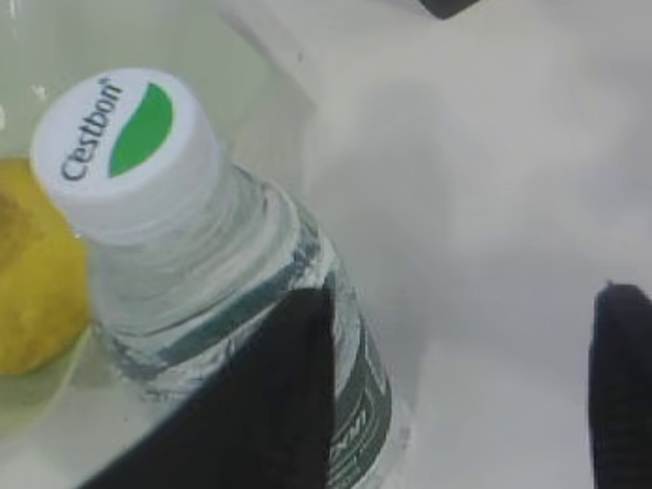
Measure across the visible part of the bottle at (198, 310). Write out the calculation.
Real size ~ 5.3 cm
Edge pixels: (129, 376), (305, 210)
Size in pixels = sqrt((305 - 129)**2 + (376 - 210)**2) = 242 px
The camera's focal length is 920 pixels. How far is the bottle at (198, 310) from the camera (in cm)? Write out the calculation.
Distance from the camera = focal length * real size / size in pixels = 920 * 5.3 / 242 = 20.1 cm
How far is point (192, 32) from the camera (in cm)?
37.3
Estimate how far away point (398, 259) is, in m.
0.353
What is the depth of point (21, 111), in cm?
41.1
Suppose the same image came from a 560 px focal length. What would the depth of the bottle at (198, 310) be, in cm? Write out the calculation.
Distance from the camera = focal length * real size / size in pixels = 560 * 5.3 / 242 = 12.3 cm
